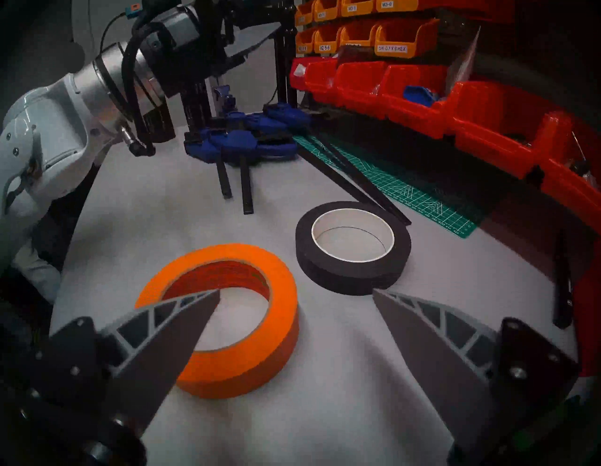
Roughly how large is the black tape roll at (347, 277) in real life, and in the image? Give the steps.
Physical size ≈ 10.2 cm
Edge pixels: (295, 235), (406, 260)
Size in the image = √((406 - 295)² + (260 - 235)²) = 114 px
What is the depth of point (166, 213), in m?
0.307
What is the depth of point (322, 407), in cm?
13.3
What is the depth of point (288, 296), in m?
0.155
